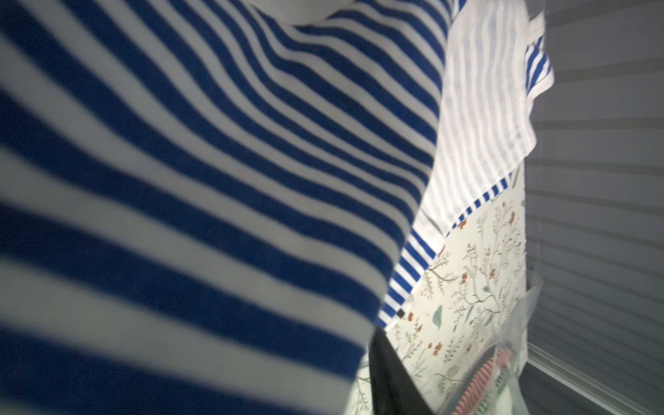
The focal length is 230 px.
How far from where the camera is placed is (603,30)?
0.715 ft

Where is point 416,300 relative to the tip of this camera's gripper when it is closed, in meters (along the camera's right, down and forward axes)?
(0.077, 0.028, 0.115)

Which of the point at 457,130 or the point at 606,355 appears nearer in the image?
the point at 457,130

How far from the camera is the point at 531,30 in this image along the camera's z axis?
158 mm

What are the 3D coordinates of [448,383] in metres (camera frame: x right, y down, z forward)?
(0.158, 0.222, 0.313)

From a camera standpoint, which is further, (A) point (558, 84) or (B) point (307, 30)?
(A) point (558, 84)

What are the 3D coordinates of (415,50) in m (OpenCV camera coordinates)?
(0.029, -0.050, 0.080)

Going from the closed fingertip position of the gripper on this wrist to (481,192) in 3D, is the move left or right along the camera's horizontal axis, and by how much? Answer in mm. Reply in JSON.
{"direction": "right", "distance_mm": 121}

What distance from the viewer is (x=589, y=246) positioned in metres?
0.368

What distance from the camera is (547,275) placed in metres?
0.469

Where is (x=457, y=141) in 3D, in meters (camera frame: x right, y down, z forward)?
(0.088, -0.043, 0.163)

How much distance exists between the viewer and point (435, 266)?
0.712ft

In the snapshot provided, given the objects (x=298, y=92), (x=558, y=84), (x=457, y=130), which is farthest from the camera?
(x=558, y=84)

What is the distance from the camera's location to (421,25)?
8.1 centimetres

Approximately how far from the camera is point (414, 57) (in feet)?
0.260

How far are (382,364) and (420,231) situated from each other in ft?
0.316

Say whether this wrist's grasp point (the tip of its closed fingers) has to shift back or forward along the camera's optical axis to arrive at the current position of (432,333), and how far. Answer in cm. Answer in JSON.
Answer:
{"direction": "forward", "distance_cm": 15.0}

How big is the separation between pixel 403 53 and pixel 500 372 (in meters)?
0.470

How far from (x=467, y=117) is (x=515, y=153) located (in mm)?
63

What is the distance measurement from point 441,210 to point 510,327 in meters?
0.416

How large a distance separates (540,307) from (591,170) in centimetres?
40.5

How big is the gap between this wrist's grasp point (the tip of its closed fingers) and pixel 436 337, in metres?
0.213

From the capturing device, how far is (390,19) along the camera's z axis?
0.255 feet

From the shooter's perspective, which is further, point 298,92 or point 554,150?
point 554,150

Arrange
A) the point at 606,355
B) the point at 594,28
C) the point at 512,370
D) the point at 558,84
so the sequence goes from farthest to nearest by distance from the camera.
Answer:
the point at 606,355, the point at 512,370, the point at 558,84, the point at 594,28

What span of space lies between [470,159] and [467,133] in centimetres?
2.0

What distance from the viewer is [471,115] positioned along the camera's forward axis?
0.164 m
